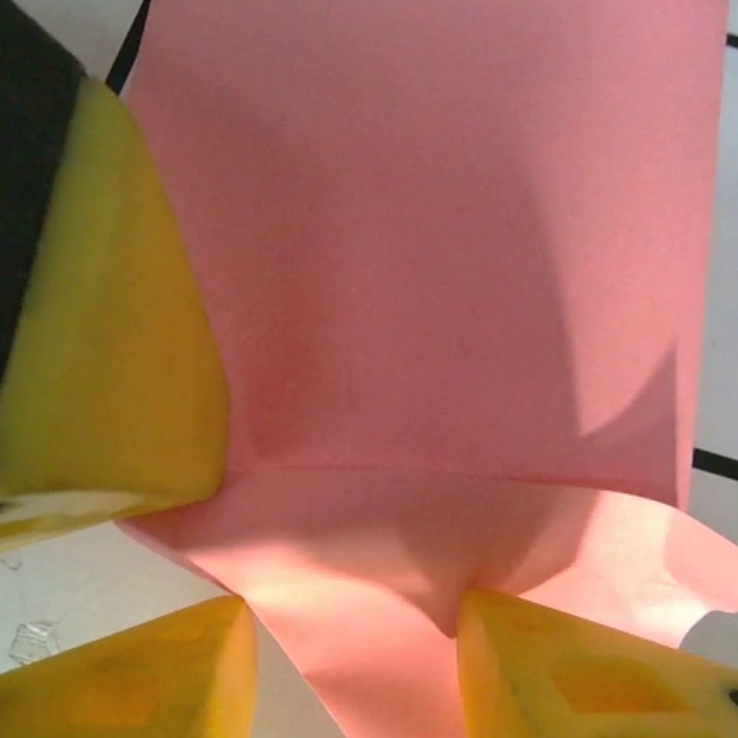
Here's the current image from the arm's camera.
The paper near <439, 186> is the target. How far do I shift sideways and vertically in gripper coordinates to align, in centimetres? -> 1.8cm right and 4.9cm up.
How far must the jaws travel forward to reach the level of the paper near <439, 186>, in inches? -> 2.8in.
